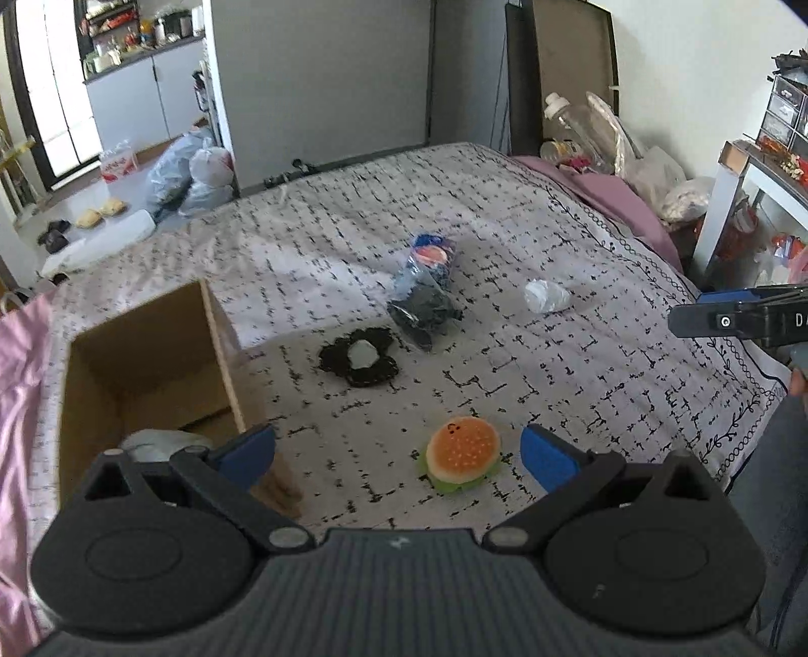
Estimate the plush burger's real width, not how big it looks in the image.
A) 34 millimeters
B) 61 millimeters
B)
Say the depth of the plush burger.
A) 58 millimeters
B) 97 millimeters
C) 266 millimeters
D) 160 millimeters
C)
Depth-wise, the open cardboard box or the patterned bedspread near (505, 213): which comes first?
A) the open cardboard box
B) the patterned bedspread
A)
